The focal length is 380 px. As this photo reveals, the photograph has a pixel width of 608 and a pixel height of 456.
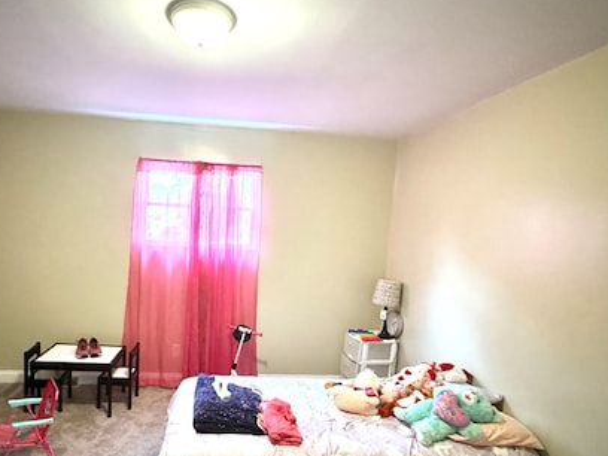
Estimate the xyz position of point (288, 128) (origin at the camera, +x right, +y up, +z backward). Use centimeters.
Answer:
(-20, 90, -373)

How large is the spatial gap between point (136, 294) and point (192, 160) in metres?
1.40

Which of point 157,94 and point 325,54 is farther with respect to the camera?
point 157,94

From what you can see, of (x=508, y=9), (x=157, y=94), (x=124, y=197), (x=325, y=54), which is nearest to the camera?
(x=508, y=9)

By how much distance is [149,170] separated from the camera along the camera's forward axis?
3430mm

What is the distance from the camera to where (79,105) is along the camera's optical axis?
2976mm

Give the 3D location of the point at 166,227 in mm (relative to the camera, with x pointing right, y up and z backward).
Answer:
(-1340, -4, -3467)

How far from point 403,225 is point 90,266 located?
303cm

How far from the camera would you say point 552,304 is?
7.36 feet

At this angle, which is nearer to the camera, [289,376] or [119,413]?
[119,413]

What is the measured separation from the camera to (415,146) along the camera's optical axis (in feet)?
12.6

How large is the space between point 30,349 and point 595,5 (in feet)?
13.6

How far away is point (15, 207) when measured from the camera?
3109 mm

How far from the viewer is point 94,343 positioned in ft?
9.73

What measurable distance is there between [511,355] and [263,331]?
84.2 inches

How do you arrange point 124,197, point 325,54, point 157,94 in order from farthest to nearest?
point 124,197
point 157,94
point 325,54

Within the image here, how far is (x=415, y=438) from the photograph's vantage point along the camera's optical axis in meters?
2.09

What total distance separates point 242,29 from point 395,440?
2.26m

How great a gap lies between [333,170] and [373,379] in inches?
82.4

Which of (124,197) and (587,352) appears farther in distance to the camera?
(124,197)

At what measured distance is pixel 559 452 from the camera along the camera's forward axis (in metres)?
2.08

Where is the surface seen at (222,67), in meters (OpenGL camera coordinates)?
(-0.51, 0.94, -2.34)

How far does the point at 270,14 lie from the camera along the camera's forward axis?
5.91 feet
